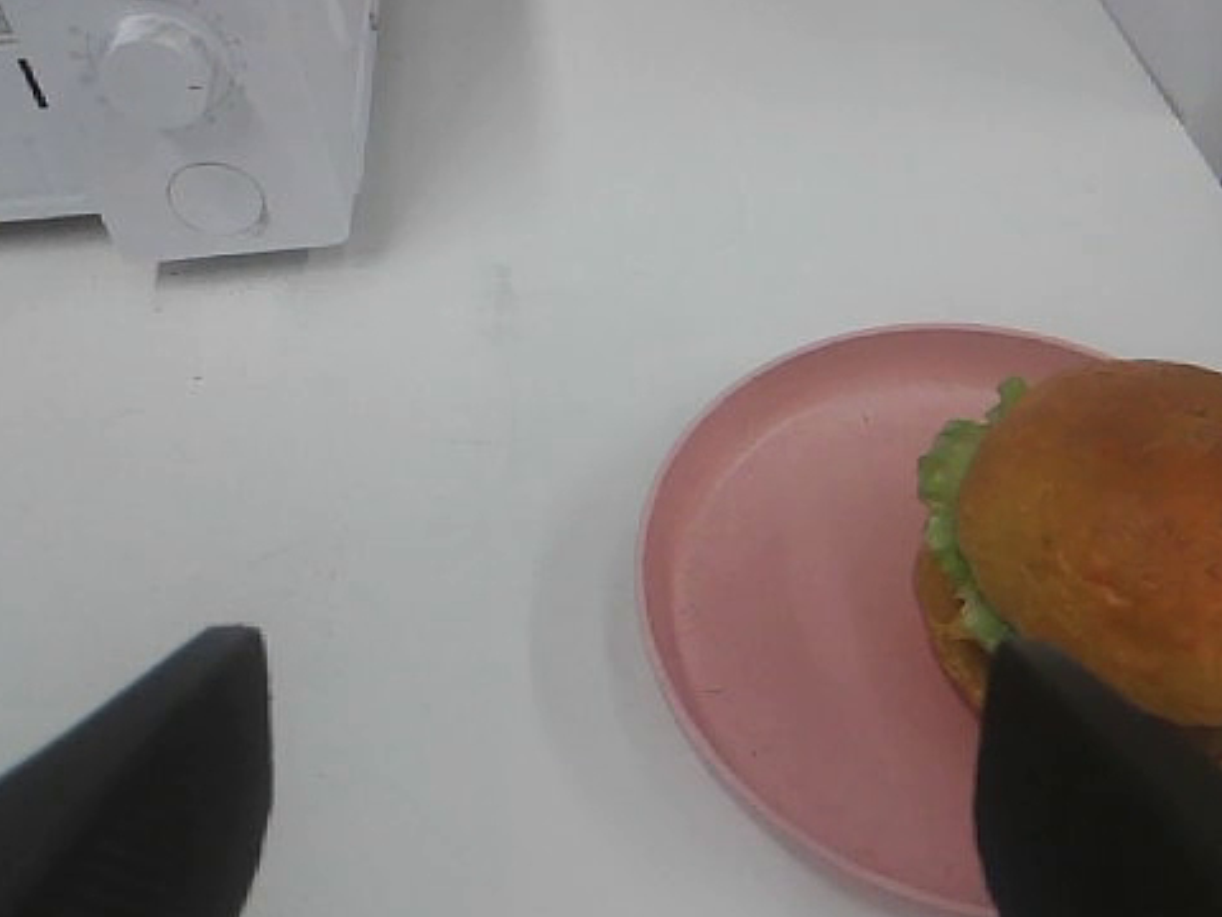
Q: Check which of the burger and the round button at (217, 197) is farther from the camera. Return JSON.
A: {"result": "round button"}
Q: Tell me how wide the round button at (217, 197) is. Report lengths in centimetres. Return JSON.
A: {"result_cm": 3}
